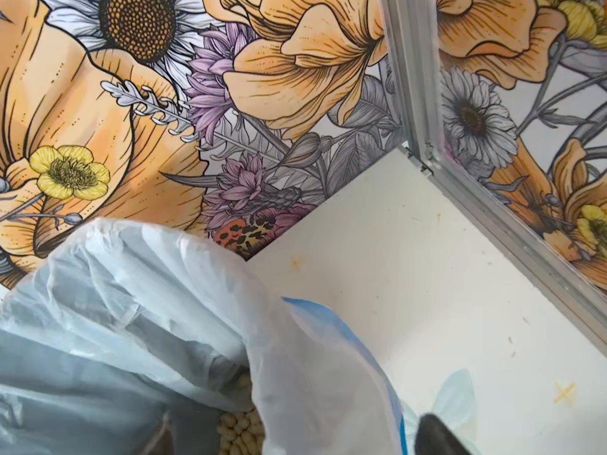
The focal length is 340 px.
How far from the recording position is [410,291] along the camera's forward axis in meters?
0.395

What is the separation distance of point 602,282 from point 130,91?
0.487 metres

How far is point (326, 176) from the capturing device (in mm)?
493

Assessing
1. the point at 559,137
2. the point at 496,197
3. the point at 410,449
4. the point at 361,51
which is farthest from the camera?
the point at 496,197

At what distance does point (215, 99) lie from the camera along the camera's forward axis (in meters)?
0.336

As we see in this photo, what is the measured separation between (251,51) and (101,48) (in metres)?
0.125

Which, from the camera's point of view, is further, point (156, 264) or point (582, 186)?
point (582, 186)

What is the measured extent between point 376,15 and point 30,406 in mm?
439

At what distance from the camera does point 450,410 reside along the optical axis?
0.333 m

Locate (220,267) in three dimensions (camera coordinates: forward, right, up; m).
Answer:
(0.168, -0.042, -0.019)

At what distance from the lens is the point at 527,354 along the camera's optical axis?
12.96 inches

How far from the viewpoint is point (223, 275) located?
165 mm

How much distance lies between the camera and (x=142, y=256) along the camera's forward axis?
0.206 metres

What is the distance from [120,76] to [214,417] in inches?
13.01

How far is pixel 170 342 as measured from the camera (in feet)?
0.934

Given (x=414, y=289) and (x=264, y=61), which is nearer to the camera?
(x=264, y=61)

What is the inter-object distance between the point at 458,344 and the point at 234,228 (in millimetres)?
307

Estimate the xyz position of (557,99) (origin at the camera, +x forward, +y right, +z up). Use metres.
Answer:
(0.272, 0.198, 0.093)

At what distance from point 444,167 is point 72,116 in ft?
1.398

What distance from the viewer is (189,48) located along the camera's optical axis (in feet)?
0.970

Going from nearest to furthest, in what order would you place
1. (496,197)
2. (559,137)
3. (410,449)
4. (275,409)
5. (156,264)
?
(275,409)
(156,264)
(559,137)
(410,449)
(496,197)

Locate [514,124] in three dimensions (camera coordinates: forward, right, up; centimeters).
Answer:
(33.3, 20.2, 9.2)

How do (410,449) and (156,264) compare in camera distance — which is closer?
(156,264)
